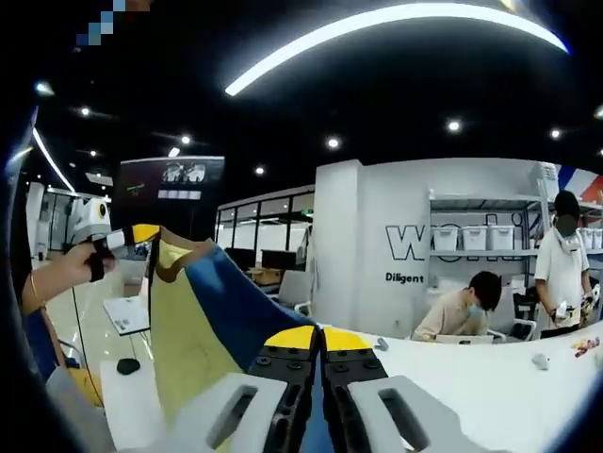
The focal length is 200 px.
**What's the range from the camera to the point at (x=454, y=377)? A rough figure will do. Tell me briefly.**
Looking through the camera, the point at (x=454, y=377) is about 32 cm away.

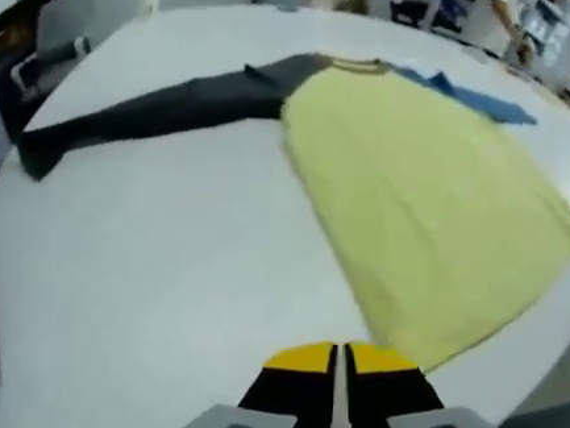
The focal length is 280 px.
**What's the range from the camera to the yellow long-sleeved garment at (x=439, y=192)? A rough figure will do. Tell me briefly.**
Looking through the camera, the yellow long-sleeved garment at (x=439, y=192) is about 20 cm away.

